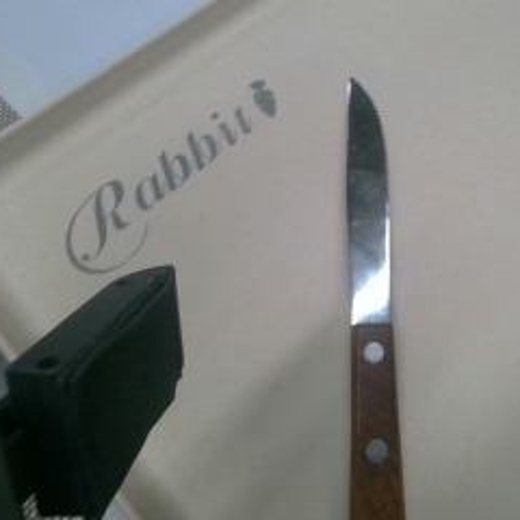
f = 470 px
If the robot kept only the left half of the image, would the brown wooden handle still be visible?
No.
The brown wooden handle would linger in the frame longest under a pan in which direction, right or left?
Right.
With y growing downward, would a filter keeping objects whose y is smaller than the y of the serrated blade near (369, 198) keep the brown wooden handle?
No.
Compared with the spot now at the image centre, does the serrated blade slip out of the picture earlier or later when the camera turns left?
Earlier.
